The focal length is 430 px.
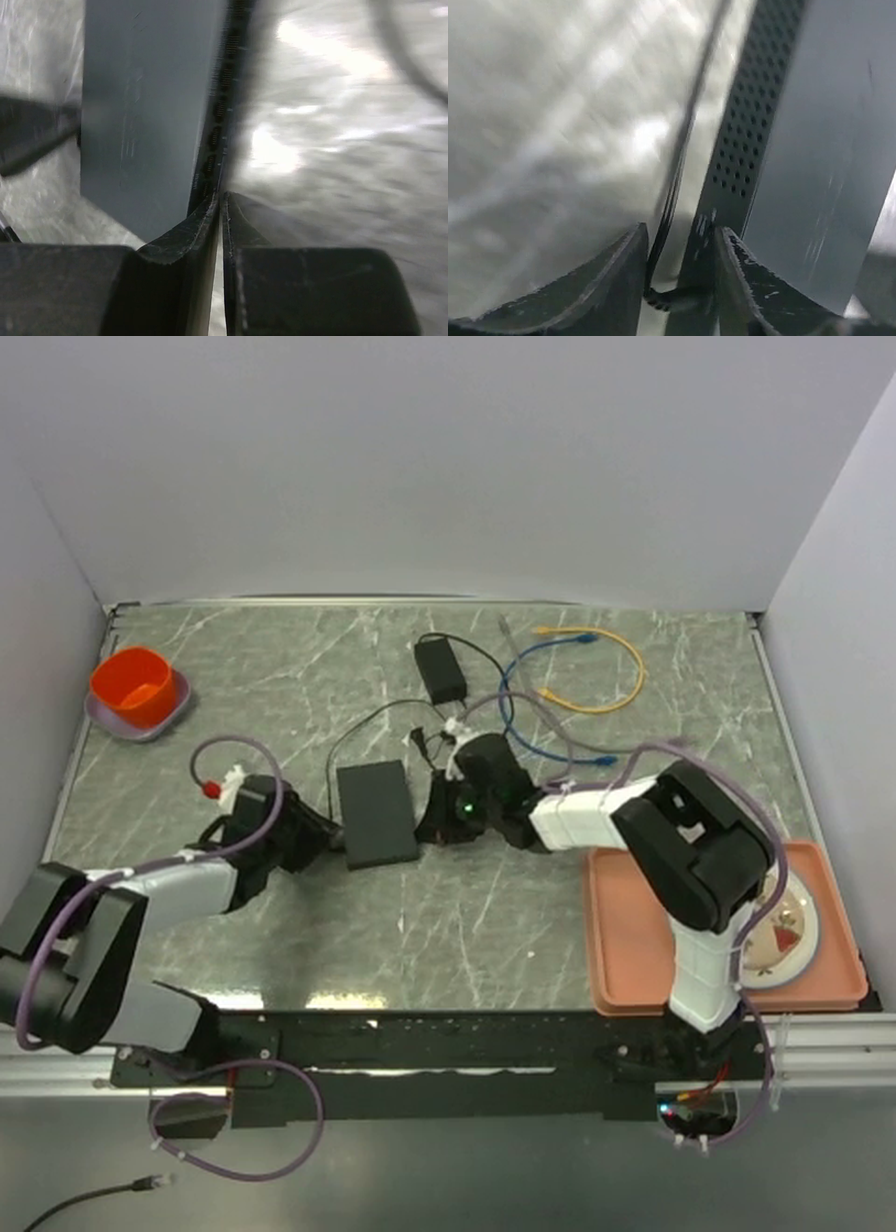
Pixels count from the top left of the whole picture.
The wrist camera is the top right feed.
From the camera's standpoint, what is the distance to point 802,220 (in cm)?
17.2

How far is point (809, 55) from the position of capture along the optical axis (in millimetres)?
150

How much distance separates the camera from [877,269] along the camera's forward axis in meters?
0.21

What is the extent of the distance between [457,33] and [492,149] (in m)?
0.03

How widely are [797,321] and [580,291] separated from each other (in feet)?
0.14

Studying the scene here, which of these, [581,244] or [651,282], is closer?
[581,244]

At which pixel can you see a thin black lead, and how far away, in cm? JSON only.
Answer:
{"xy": [694, 104], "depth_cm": 15.0}

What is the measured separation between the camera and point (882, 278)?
0.21 metres

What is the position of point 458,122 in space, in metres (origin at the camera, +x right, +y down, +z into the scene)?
(-0.052, -0.011, 0.109)

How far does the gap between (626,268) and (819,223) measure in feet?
0.34

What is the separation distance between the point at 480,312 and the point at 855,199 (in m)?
0.16

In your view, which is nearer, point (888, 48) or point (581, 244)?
point (581, 244)

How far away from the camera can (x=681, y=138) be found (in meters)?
0.15

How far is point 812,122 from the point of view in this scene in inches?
6.31

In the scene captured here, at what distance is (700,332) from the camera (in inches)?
6.35

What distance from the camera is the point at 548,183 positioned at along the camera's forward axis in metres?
0.13

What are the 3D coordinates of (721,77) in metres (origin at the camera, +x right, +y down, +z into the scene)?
(0.018, -0.032, 0.154)

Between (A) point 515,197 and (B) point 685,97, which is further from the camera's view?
(B) point 685,97

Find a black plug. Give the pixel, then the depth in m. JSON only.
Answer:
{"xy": [698, 287], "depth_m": 0.163}
